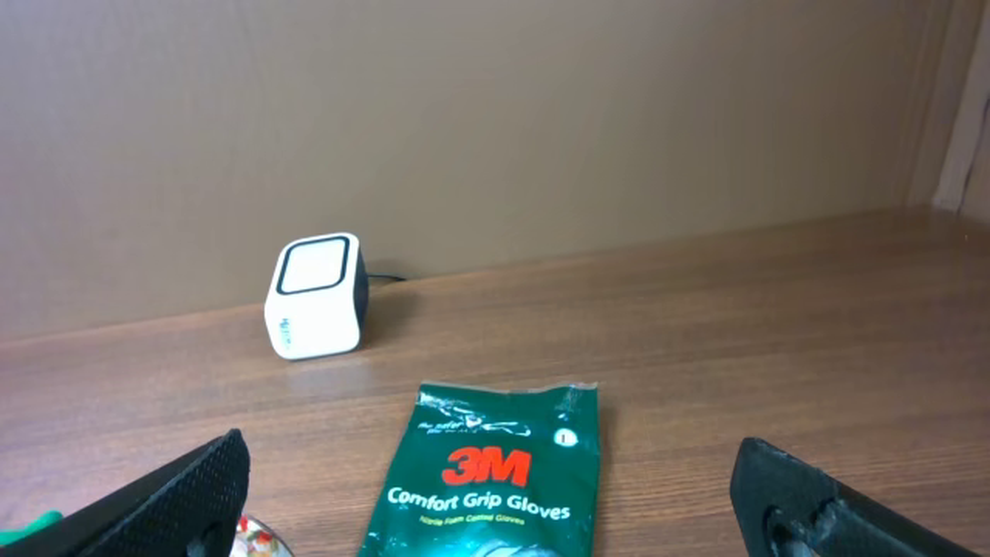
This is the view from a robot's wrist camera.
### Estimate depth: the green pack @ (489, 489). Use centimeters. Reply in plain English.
The green pack @ (489, 489) is at a depth of 29.8 centimeters.

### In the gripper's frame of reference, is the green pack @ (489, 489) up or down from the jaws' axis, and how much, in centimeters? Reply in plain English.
The gripper-frame vertical offset from the gripper line to the green pack @ (489, 489) comes out to 16.8 centimeters down.

